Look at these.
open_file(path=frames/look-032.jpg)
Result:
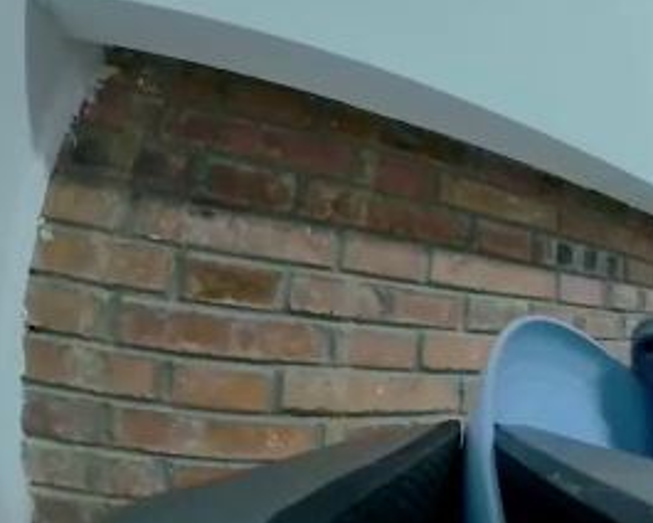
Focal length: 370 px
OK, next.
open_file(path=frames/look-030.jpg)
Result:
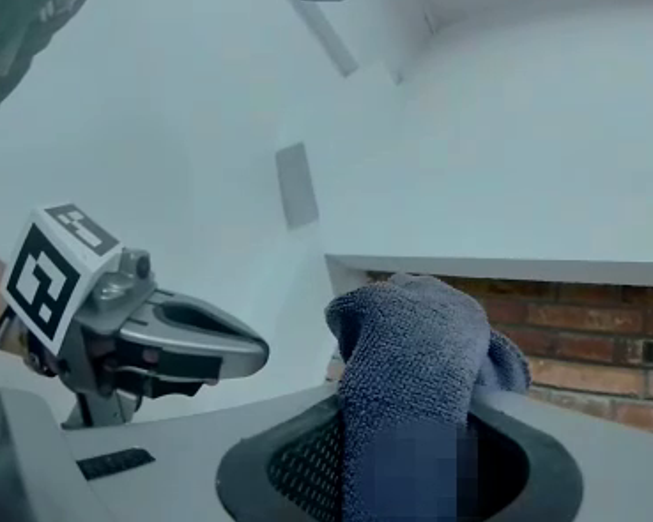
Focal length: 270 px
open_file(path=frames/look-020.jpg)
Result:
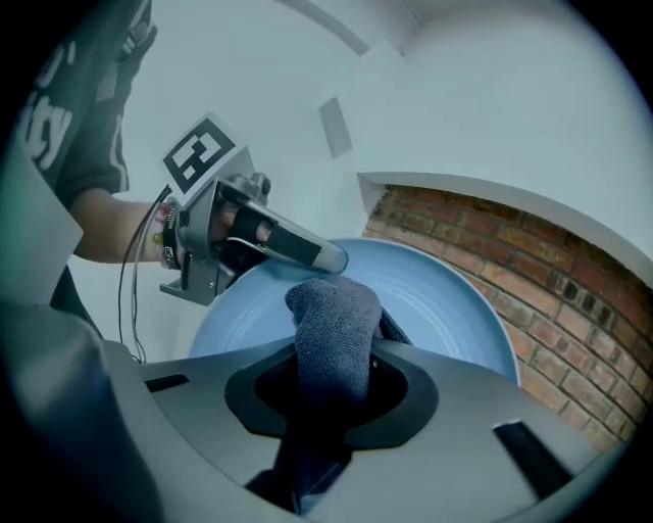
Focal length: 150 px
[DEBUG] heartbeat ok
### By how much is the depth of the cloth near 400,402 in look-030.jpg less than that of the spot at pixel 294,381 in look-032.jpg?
36.8 cm.

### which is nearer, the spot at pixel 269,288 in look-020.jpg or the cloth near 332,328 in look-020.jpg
The cloth near 332,328 in look-020.jpg.

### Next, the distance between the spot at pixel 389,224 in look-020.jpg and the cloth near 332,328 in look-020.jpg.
58.3 cm.

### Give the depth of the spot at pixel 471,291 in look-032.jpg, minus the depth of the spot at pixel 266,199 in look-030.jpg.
-29.4 cm.

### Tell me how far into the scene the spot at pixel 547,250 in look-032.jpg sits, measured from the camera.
52.3 cm.

